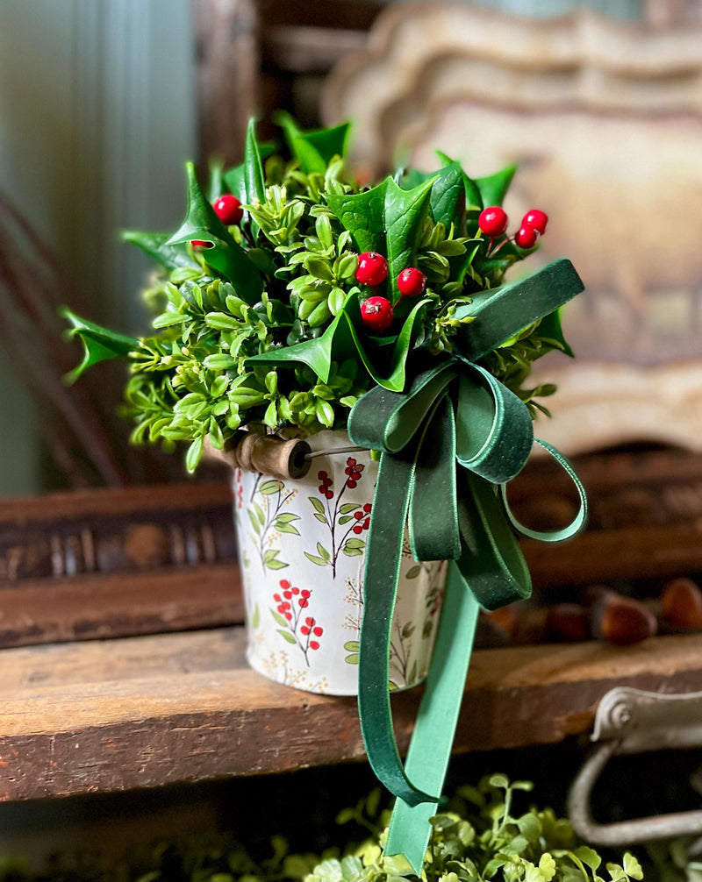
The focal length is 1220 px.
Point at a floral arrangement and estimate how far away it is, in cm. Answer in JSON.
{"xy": [377, 374], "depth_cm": 55.8}
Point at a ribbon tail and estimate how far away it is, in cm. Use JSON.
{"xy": [383, 625], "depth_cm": 54.7}
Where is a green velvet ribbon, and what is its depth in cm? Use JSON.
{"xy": [451, 526], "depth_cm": 53.4}
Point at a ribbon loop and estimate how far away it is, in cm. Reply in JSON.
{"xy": [575, 522], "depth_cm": 55.0}
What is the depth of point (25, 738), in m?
0.570
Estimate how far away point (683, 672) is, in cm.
66.3
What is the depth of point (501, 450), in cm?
52.2
